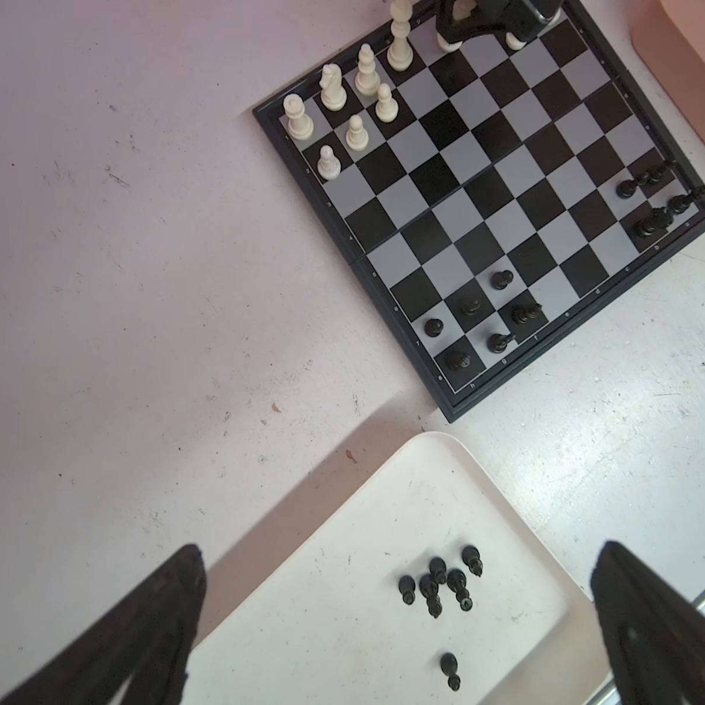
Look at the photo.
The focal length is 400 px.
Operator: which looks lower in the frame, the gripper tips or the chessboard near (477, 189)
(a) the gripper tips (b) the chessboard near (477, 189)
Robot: a
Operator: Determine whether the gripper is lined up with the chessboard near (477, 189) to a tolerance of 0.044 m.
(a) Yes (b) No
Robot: b
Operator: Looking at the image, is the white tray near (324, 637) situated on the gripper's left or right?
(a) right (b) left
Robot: b
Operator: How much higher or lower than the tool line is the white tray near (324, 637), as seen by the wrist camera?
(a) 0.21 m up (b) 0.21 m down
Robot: b
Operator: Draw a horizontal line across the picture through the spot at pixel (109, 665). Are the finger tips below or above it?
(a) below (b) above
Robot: b
